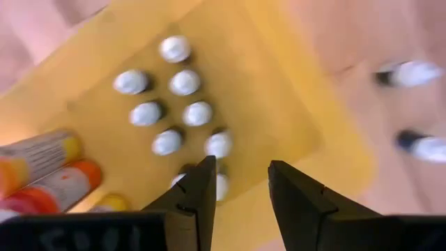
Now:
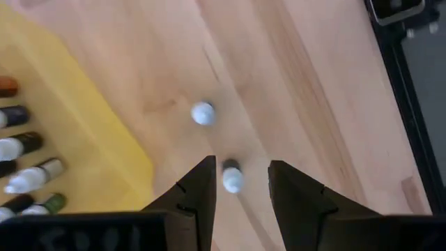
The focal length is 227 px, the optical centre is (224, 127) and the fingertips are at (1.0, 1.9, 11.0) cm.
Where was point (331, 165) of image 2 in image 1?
out of view
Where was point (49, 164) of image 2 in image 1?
[216, 133]
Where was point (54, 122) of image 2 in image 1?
[224, 90]
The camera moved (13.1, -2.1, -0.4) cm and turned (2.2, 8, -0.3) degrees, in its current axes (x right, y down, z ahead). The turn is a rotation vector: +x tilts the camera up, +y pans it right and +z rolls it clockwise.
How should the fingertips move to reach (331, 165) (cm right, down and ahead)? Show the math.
Match in image 1: out of view, so can't triangulate
Estimated depth ≈ 23.5 cm
Right of the camera = (x - centre x) × depth / focal length = (331 - 224) × 23.5 / 227 = 11.1 cm
Down from the camera = (y - centre y) × depth / focal length = (165 - 127) × 23.5 / 227 = 3.9 cm
Offset = (right, down, depth) - fingertips = (11.1, 3.9, 23.5) - (1.0, 1.9, 11.0) = (10.1, 2.0, 12.5) cm
Between the fingers? no
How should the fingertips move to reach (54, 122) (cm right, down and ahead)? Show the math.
Match in image 1: (224, 90)
Lens distortion: small
Without the rotation = (224, 90) rotated by (-2.2, -8, 0.3) degrees = (192, 99)
Disparity in x = 192 - 54 = 138 px
Pixels from centre = 192 - 224 = -32 px
Depth = (focal length × move right - pixels from centre × move ahead) / disparity = (227 × 13.1 - (-32) × (-0.4)) / 138 = (2973.7 - 12.8) / 138 = 2960.9 / 138 = 21.5 cm
Right of the camera ≈ -16.5 cm
Down from the camera ≈ -0.5 cm
Offset = (right, down, depth) - fingertips = (-16.5, -0.5, 21.5) - (1.0, 1.9, 11.0) = (-17.5, -2.4, 10.5) cm
Between the fingers? no
